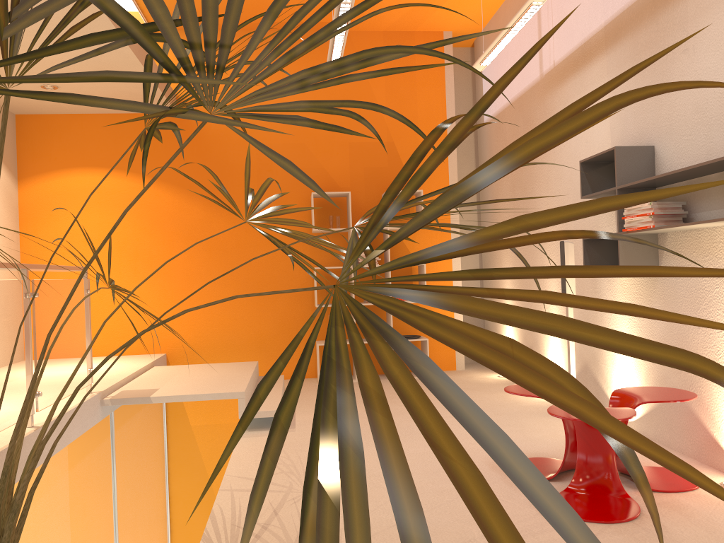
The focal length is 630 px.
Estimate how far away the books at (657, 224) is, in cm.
361.3
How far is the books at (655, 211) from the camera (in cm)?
361.3
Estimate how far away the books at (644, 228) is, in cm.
359.9
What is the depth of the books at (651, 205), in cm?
360.4
